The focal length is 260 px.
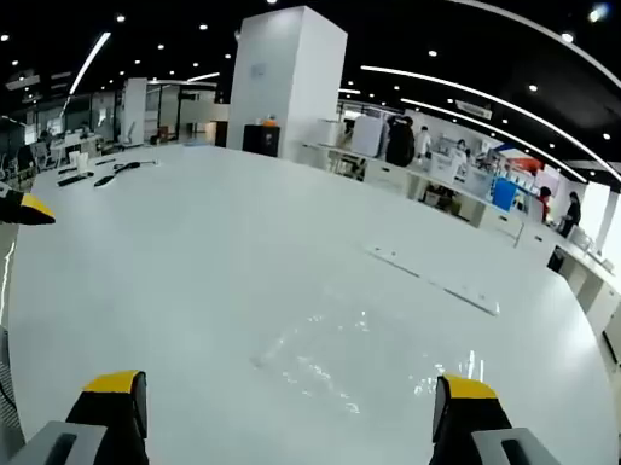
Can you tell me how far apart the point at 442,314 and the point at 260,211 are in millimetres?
436

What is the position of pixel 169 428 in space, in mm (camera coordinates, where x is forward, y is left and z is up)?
(134, 109, -153)

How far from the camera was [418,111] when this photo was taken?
5507mm

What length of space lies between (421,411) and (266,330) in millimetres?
190

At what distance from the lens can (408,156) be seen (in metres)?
2.212

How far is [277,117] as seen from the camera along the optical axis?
2512mm

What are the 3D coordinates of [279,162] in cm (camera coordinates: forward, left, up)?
(123.8, 14.9, 35.2)

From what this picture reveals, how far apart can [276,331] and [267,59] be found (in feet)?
9.780

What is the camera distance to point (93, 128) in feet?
13.588

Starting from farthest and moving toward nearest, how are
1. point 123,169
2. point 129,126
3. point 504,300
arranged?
point 129,126
point 123,169
point 504,300

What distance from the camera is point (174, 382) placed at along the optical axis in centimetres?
17.6

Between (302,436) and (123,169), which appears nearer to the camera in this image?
(302,436)

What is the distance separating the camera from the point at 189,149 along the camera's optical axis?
4.573 ft

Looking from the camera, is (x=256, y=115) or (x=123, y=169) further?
(x=256, y=115)

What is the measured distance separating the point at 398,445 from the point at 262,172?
0.962m

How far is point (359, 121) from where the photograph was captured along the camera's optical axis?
2264 mm

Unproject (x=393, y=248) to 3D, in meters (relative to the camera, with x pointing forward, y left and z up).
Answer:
(0.532, -0.179, -0.032)

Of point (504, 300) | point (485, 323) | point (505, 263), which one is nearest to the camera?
point (485, 323)

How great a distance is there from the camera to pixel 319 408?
18.6 cm

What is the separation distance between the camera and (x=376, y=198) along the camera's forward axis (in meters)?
0.906

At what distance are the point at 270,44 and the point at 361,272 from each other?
2.954 m

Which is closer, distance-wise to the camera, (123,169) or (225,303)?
(225,303)
